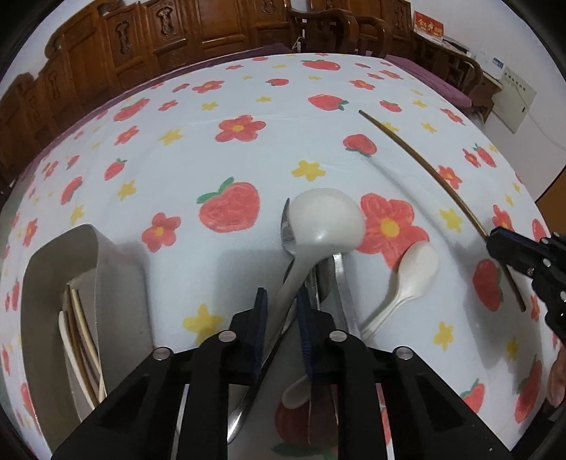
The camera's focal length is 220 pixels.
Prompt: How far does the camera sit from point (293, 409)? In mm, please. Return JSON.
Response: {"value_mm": 99}

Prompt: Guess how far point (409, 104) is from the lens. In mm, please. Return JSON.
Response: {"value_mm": 258}

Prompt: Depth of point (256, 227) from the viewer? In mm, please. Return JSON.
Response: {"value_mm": 155}

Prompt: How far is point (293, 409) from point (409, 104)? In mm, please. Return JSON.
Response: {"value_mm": 410}

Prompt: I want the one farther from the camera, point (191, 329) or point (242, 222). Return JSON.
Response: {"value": "point (242, 222)"}

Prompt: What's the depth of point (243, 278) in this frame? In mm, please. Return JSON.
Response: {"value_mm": 138}

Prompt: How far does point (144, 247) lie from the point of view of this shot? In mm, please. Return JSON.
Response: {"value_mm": 149}

